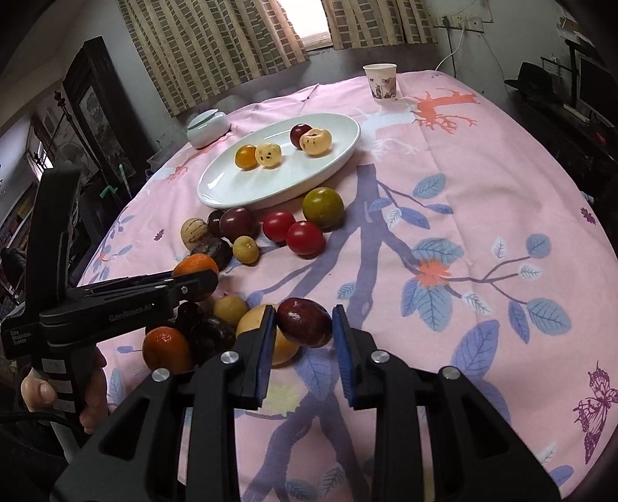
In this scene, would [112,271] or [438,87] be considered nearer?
[112,271]

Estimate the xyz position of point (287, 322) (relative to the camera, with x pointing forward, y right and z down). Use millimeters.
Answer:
(116, -9, 35)

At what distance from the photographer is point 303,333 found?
0.113 m

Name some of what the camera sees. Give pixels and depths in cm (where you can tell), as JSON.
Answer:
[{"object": "dark red plum", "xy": [304, 321], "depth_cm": 11.4}, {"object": "yellow fruit", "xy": [253, 323]}]

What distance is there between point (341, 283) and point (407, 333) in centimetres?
6.5

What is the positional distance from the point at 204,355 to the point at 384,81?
21.13 inches

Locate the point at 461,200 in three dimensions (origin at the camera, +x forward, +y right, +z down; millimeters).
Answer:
(192, 151, -51)

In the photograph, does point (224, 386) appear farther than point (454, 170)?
No

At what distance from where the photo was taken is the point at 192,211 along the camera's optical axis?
0.355 m

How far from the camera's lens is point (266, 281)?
0.693 feet

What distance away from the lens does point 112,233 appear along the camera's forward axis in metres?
0.438

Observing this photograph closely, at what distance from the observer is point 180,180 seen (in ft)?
1.589

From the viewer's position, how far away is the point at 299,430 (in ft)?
0.372

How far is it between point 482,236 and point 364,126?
28.5 centimetres

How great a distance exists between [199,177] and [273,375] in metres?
0.438

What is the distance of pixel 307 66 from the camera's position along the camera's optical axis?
0.933 meters

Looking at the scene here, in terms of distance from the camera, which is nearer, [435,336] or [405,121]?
[435,336]

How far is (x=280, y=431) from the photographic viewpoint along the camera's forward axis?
114 millimetres
